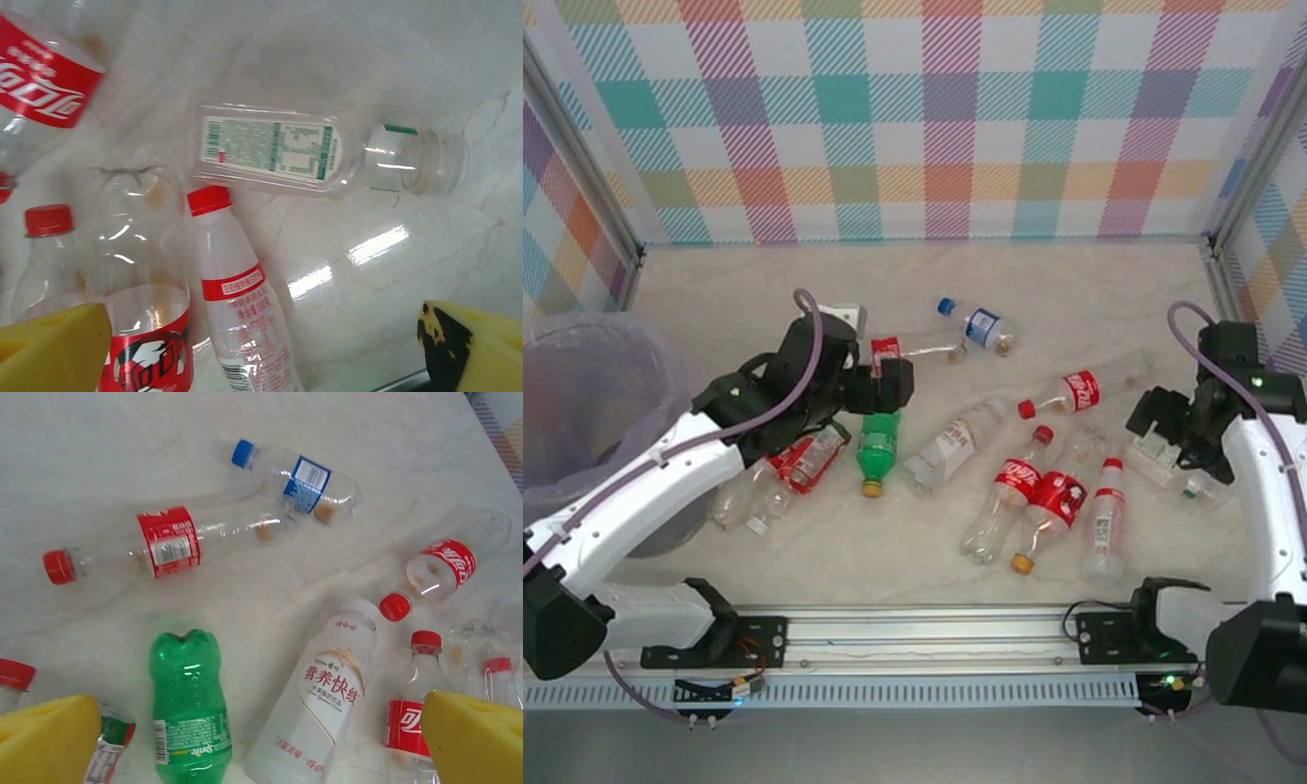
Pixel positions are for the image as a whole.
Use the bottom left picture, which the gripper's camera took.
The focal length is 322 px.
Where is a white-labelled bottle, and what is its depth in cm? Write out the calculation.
Location: (319, 702)
Edge pixels: (289, 679), (351, 713)
Span in the image = √((351 − 289)² + (713 − 679)²) = 71 px
Real span ≈ 6.0 cm
Distance from the camera = focal length × real span ÷ span in the image = 322 × 6.0 ÷ 71 = 27.2 cm
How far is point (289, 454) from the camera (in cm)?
37.5
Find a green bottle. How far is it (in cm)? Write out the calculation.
Location: (188, 707)
Edge pixels: (153, 710), (226, 704)
Span in the image = √((226 − 153)² + (710 − 704)²) = 73 px
Real span ≈ 5.7 cm
Distance from the camera = focal length × real span ÷ span in the image = 322 × 5.7 ÷ 73 = 25.1 cm
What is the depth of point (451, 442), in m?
0.556
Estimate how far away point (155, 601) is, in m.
0.323
